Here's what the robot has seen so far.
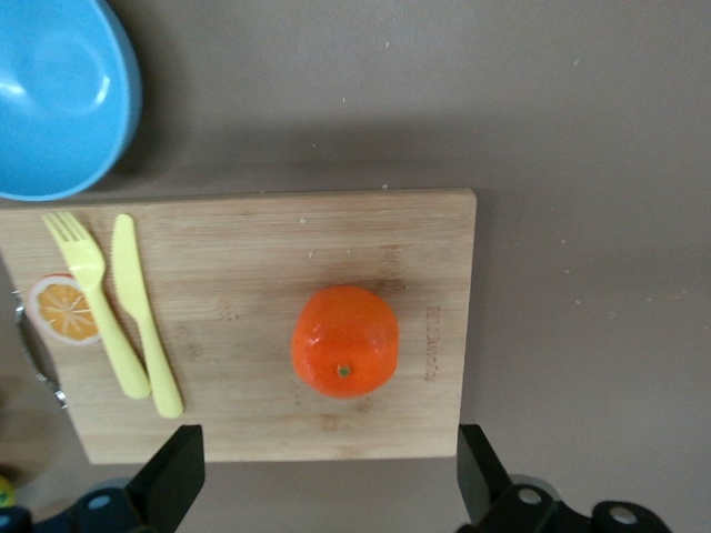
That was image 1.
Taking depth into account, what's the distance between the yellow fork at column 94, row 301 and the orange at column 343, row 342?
~18.6 cm
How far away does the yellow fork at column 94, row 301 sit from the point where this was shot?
~30.6 cm
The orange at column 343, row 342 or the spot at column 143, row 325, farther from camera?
the spot at column 143, row 325
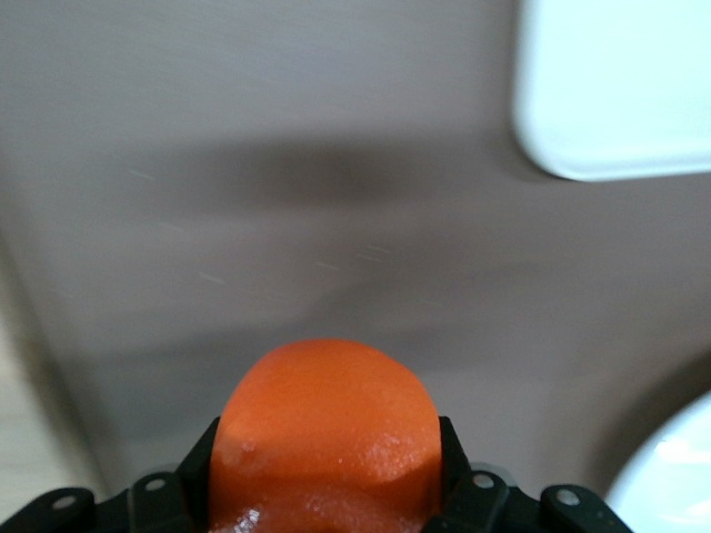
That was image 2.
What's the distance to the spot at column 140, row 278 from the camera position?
~20.5 cm
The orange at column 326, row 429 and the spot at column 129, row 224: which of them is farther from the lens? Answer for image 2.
the spot at column 129, row 224
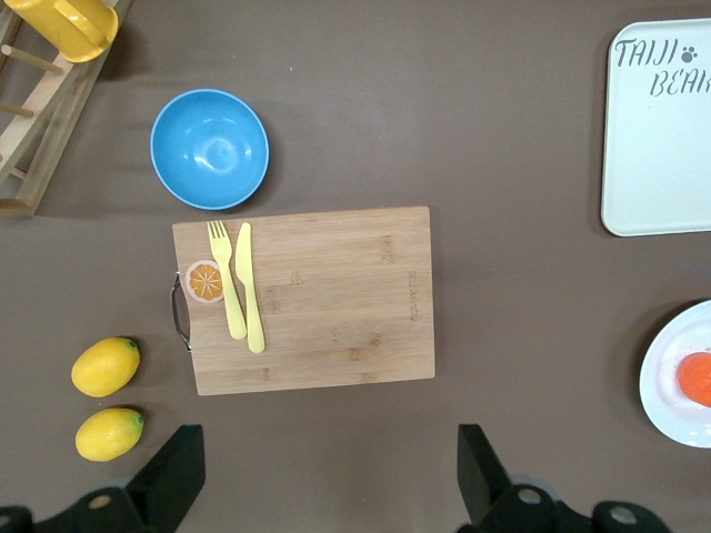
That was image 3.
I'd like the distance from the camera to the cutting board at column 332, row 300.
~57.2 cm
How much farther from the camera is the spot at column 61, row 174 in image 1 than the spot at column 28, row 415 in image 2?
4.3 cm
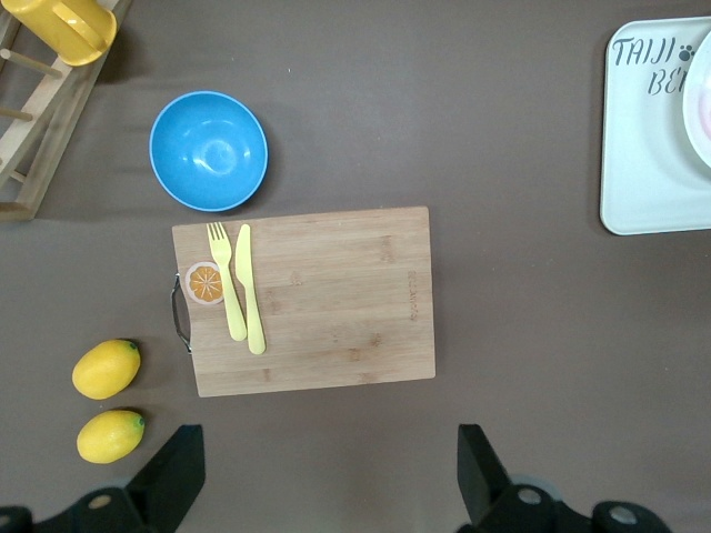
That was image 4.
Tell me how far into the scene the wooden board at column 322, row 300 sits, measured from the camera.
~57.2 cm
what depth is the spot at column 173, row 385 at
~59.7 cm
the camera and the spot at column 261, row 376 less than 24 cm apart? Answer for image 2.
yes
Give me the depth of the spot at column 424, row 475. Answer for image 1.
~40.6 cm
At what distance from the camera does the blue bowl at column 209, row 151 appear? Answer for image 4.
~53.5 cm
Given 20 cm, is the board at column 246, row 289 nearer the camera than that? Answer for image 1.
no
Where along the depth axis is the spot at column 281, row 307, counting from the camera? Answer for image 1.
~31.7 cm
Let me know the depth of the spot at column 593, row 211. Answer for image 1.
~30.0 cm
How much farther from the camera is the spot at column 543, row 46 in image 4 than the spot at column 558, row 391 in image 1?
17.0 cm
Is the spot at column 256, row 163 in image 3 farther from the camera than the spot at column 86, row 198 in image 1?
yes
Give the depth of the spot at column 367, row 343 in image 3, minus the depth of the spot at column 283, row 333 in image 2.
36.0 cm
